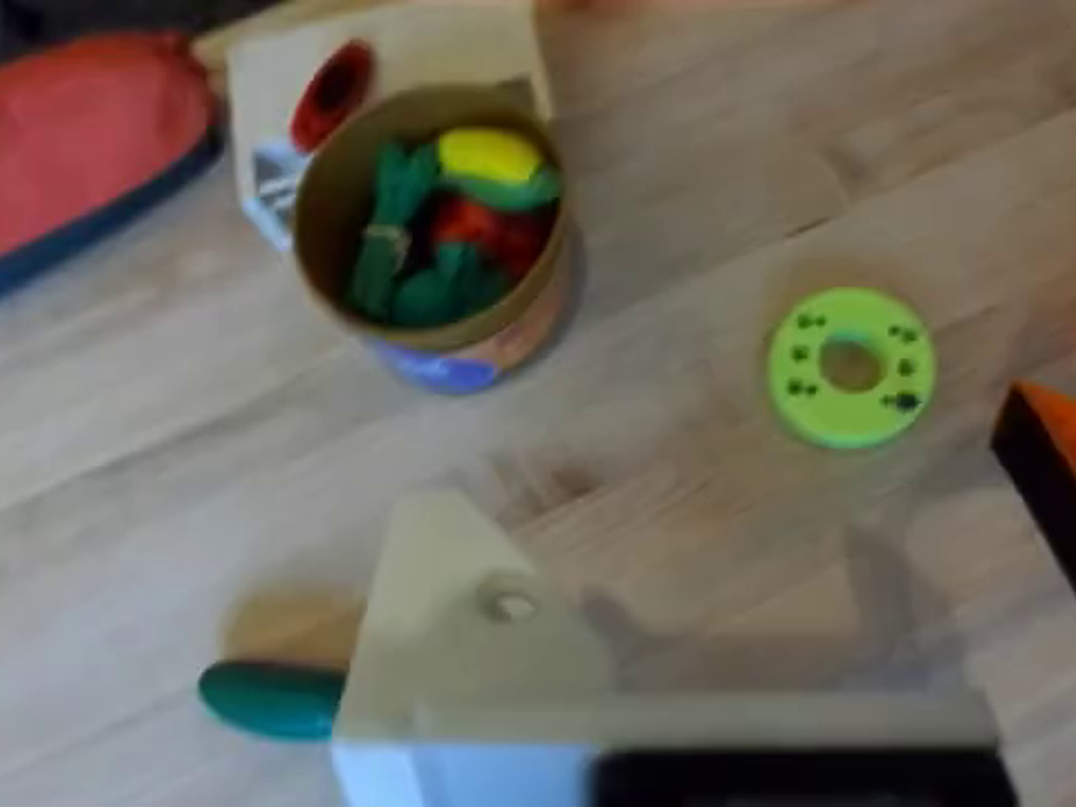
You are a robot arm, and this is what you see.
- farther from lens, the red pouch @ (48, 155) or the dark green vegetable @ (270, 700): The red pouch
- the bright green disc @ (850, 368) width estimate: 9.2 centimeters
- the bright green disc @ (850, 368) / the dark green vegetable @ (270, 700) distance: 36.3 centimeters
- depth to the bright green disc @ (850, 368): 48.1 centimeters
